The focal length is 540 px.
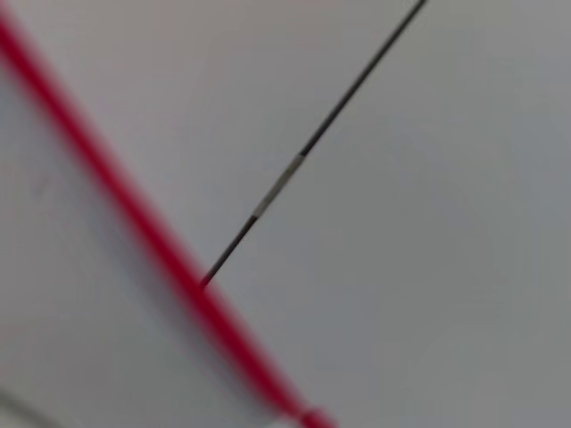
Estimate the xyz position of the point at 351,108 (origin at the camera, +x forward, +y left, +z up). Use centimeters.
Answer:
(26.4, -3.0, 5.2)

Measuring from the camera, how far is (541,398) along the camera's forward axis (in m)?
0.27

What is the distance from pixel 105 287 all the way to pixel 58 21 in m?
0.14

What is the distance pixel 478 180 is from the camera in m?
0.26

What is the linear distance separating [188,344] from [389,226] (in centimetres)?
12.8

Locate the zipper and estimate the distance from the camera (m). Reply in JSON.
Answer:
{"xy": [135, 209], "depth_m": 0.292}

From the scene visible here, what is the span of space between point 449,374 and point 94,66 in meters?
0.24

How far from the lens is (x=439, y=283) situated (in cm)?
26.7

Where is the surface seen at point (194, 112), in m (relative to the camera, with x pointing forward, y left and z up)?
(0.279, 0.050, 0.053)

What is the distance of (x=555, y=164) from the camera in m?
0.25

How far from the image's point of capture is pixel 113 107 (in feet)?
0.93

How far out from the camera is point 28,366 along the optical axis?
320 mm

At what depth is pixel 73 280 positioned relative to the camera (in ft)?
1.00

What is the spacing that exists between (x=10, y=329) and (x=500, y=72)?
298 millimetres

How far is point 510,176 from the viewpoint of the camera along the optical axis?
25.2 cm
